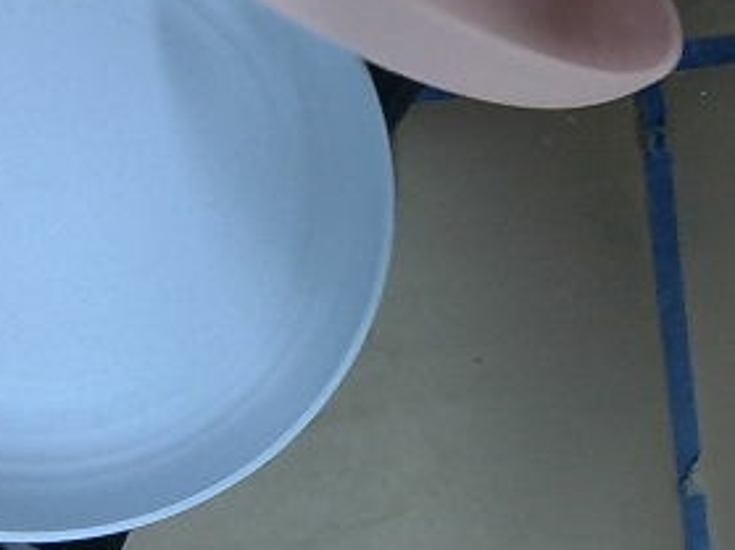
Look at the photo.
### depth of the spot at pixel column 335, row 156
38.3 cm

### Not the pixel distance, the real one: how far is the spot at pixel column 694, row 432 from the spot at pixel column 270, row 403?
16.2 cm

### Along the viewing direction, how far away is the spot at pixel column 538, row 153?
41.9 cm

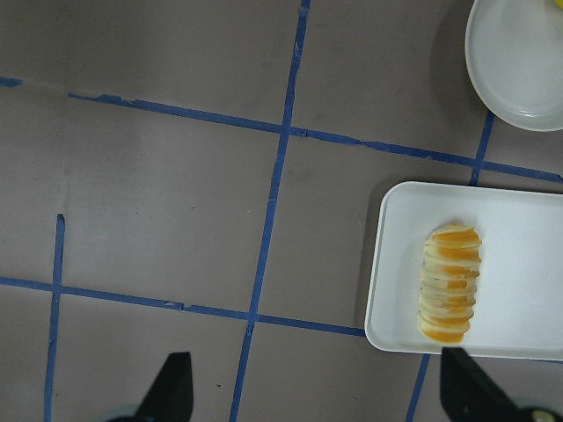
### depth of the spot at pixel column 521, row 30
46.5 cm

### Not the pixel distance, the real one: how far is the spot at pixel column 36, row 170 from the spot at pixel column 111, row 281?
15.8 cm

### Along the viewing direction, how far away is the spot at pixel column 243, row 231?
50.4 cm

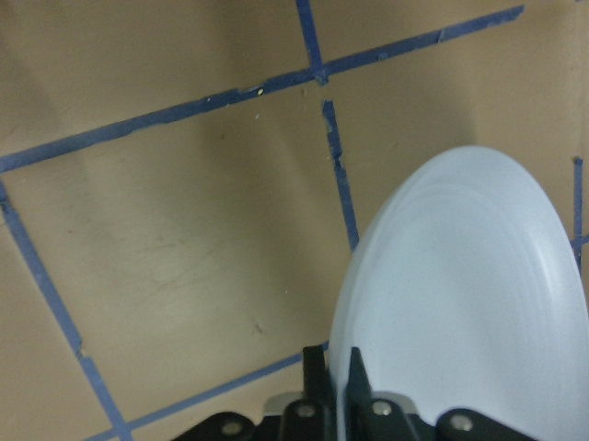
### depth of the spot at pixel column 478, row 137
37.9 cm

### Not the pixel distance, the real one: how far is the spot at pixel column 567, row 271 from the spot at pixel column 165, row 44?
27.8 cm

### Along the viewing direction, how far away is the spot at pixel column 409, row 75?
34.5 cm

